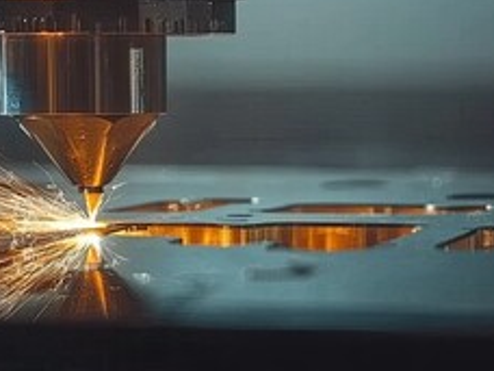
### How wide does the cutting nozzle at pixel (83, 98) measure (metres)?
0.04 m.

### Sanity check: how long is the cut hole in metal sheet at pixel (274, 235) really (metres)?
0.07 m.

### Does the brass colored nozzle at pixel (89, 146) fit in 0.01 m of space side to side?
No.

